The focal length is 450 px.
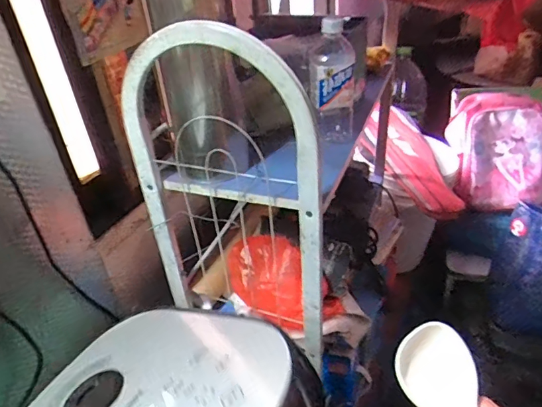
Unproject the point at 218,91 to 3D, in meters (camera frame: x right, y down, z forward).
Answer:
(-0.077, -0.164, 0.660)

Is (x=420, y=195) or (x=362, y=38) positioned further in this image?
(x=420, y=195)

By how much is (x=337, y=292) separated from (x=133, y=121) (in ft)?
1.660

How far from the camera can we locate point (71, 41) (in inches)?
26.75

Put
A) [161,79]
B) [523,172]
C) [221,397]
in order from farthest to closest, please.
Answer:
[523,172] → [161,79] → [221,397]

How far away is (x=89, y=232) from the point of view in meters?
0.775

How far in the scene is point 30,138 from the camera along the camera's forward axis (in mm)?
645

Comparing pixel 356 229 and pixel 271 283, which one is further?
pixel 356 229

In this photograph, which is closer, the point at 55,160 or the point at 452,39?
the point at 55,160

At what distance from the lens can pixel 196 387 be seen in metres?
0.398

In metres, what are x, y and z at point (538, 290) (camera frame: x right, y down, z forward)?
(0.769, 0.251, 1.303)

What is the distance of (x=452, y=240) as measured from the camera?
1.644m

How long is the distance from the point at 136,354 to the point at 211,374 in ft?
0.361

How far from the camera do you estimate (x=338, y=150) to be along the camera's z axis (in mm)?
798

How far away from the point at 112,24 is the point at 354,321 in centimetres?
69.7

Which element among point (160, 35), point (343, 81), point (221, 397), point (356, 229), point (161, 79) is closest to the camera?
point (221, 397)

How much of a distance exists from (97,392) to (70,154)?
465mm

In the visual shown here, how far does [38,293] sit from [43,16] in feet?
1.390

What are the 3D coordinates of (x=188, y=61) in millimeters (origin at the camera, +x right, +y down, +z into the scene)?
(-115, -196, 629)

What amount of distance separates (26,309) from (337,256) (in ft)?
1.818

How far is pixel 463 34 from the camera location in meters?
2.227

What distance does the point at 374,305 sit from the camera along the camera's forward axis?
1099 millimetres

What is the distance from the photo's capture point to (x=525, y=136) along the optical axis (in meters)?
1.633
